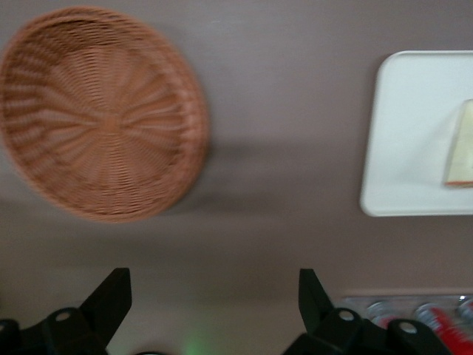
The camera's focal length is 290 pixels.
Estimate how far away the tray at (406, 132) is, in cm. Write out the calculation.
Actual size: about 27.1 cm
Edges: (416, 51), (416, 215)
Size in pixels = 215 - 51 = 164 px
Distance = focal length * actual size / size in pixels = 290 * 27.1 / 164 = 47.9 cm
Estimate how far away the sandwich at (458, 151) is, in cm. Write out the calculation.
Actual size: about 11.7 cm
Edges: (458, 117), (458, 186)
Size in pixels = 186 - 117 = 69 px
Distance = focal length * actual size / size in pixels = 290 * 11.7 / 69 = 49.2 cm
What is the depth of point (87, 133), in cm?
43.9
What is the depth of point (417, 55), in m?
0.42
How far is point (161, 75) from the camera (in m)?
0.42
